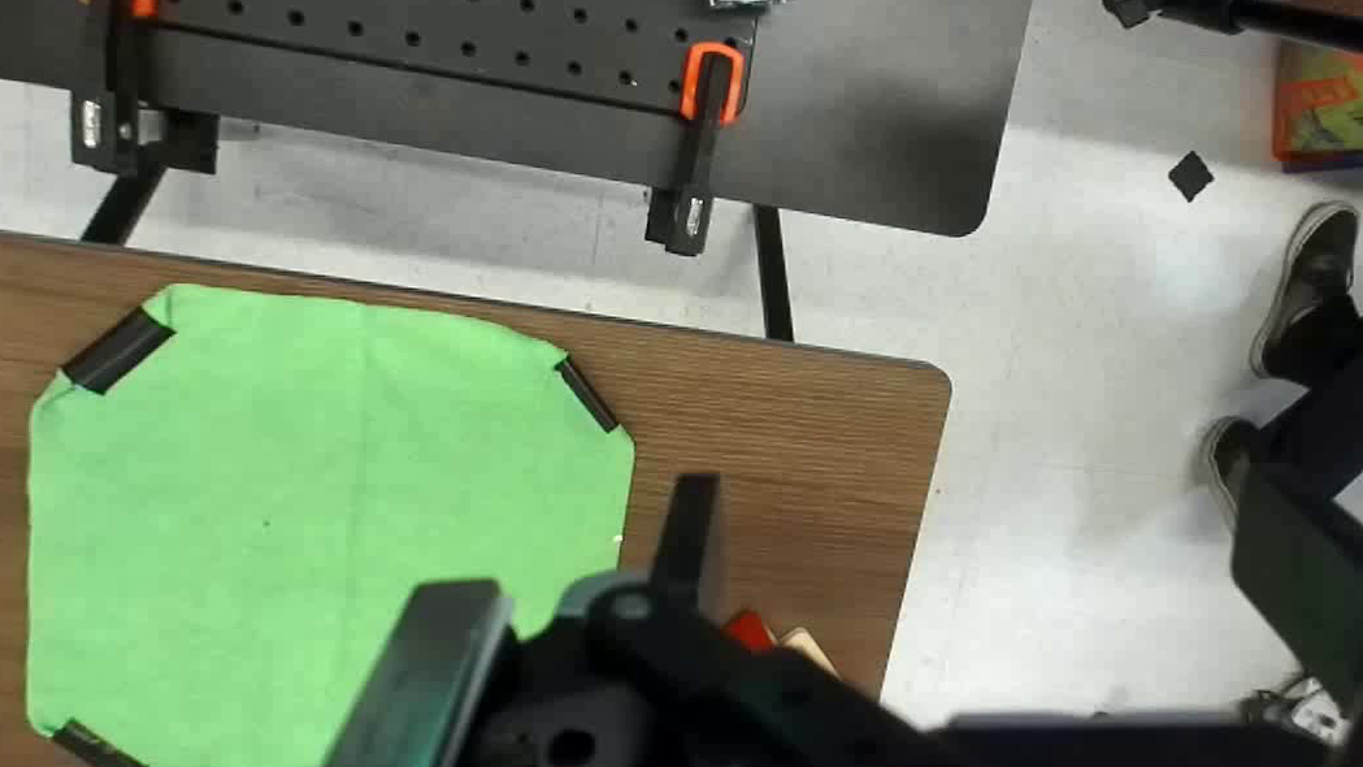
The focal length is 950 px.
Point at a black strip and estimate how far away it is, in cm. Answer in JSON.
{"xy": [116, 352], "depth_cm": 46.9}
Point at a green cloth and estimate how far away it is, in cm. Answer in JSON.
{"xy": [347, 450], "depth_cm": 51.1}
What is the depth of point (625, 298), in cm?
117.9
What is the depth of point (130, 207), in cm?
88.2
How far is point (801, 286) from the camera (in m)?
1.216
